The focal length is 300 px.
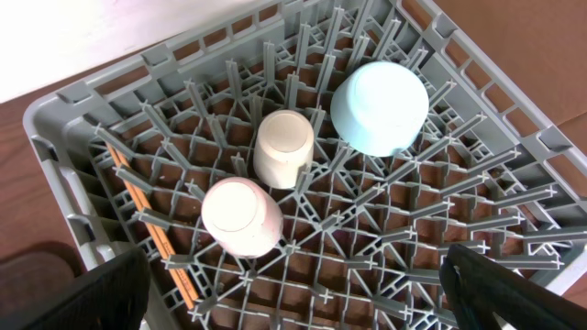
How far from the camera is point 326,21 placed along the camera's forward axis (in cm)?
44.7

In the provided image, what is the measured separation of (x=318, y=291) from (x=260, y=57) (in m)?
0.329

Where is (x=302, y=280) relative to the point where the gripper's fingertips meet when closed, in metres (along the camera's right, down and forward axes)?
(0.014, 0.106, 0.264)

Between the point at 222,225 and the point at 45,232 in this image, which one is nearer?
the point at 222,225

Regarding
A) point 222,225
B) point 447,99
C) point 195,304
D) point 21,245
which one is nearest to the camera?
point 222,225

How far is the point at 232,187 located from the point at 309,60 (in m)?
0.270

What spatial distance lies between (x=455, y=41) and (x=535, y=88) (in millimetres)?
189

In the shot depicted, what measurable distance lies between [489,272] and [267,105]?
14.54 inches

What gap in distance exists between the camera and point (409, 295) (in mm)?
354

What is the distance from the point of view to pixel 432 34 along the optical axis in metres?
0.395

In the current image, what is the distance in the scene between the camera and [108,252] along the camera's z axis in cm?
28.7

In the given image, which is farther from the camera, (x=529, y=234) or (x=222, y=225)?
(x=529, y=234)

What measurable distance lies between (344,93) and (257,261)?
223mm

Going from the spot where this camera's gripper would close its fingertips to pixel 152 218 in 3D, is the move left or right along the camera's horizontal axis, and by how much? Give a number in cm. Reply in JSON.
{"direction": "left", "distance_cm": 15.4}

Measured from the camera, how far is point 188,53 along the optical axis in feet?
1.265

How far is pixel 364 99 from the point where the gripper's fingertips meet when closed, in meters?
0.276

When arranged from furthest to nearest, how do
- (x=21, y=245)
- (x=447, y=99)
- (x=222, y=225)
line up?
(x=447, y=99), (x=21, y=245), (x=222, y=225)

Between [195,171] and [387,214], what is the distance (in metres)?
0.251

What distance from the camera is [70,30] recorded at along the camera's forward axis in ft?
1.204

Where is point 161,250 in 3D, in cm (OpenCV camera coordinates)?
(-14.8, 10.0, 33.9)

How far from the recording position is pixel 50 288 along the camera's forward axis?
340mm

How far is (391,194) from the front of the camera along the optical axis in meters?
0.391

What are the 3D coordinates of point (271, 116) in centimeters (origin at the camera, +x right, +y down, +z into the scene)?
(-2.1, -4.8, 30.8)

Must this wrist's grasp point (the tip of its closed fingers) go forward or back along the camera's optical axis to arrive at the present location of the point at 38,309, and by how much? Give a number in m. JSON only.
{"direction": "back", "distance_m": 0.036}

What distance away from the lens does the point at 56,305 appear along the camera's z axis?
6.0 cm

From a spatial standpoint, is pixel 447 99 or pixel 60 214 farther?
pixel 447 99

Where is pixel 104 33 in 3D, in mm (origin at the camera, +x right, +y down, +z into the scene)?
(-250, -174, 394)
